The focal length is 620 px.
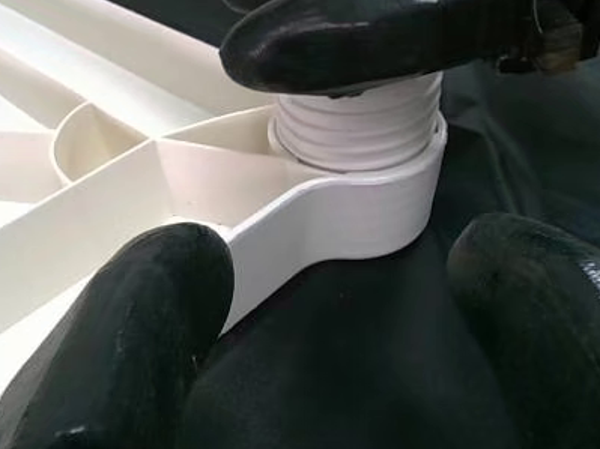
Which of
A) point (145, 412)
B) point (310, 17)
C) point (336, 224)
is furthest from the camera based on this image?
point (336, 224)

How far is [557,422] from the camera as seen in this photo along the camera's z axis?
0.068m

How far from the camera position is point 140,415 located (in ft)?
0.201

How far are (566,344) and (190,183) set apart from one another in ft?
0.406

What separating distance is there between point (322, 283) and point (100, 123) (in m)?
0.091

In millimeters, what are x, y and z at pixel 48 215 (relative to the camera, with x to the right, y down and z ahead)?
(-62, -2, 149)

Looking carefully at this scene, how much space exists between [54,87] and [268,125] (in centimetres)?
9.5

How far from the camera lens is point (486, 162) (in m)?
0.197

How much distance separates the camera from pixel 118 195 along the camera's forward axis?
0.532ft

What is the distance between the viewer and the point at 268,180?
0.533 ft

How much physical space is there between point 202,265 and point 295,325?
0.073 meters

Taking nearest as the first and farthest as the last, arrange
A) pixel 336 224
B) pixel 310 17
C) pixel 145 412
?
pixel 145 412
pixel 310 17
pixel 336 224

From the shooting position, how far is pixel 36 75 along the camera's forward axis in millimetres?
222

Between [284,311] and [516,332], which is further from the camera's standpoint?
[284,311]

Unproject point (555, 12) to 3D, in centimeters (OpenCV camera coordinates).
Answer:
(5.0, -4.1, 11.9)

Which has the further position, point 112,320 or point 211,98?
point 211,98

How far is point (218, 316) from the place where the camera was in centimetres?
9.5

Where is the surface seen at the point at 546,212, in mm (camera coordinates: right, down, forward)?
(72, -4, 180)

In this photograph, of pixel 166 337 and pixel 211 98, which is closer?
pixel 166 337

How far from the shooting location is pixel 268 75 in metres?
0.117

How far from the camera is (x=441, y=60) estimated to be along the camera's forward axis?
11.9 cm

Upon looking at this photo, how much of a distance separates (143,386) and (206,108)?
0.157 m

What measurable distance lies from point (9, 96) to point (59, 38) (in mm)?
41
